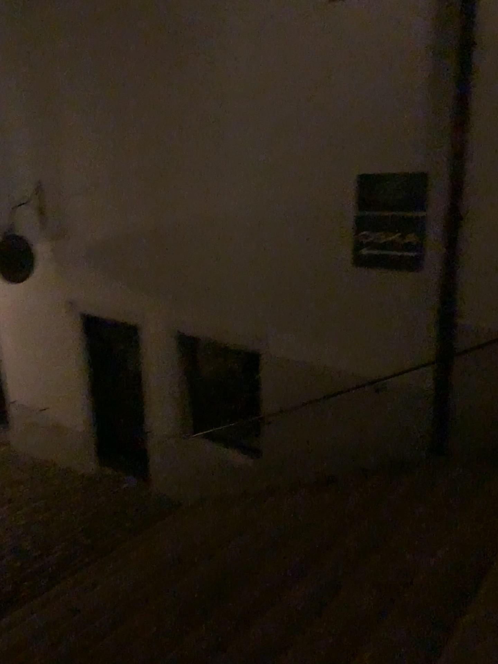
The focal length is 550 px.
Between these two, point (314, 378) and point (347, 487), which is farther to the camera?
point (314, 378)

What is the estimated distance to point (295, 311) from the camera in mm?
4883

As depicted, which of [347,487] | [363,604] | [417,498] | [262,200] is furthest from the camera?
[262,200]

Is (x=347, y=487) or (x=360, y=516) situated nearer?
(x=360, y=516)

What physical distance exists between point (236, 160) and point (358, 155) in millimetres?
1219

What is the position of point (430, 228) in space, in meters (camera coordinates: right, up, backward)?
(1.30, 0.69, -3.90)

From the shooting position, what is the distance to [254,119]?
183 inches

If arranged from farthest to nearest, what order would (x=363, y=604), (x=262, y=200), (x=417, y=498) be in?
(x=262, y=200) > (x=417, y=498) > (x=363, y=604)

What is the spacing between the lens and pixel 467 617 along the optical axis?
6.52 ft

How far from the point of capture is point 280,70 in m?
4.38

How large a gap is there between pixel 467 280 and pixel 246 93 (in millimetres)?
2403

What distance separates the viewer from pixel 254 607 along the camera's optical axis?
290 cm

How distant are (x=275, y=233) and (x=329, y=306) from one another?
0.80 meters

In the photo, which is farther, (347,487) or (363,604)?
(347,487)

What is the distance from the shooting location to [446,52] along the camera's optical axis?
3574 mm

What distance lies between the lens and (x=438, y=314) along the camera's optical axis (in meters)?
3.96

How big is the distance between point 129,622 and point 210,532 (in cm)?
126

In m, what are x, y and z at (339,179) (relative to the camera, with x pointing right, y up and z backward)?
(0.72, 1.14, -4.28)

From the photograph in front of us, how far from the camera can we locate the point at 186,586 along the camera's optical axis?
3656mm

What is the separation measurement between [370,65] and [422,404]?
101 inches

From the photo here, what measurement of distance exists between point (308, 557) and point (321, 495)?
1227 millimetres

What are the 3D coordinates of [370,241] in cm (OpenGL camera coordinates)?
(95, 64, -423)

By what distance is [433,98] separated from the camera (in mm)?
3715
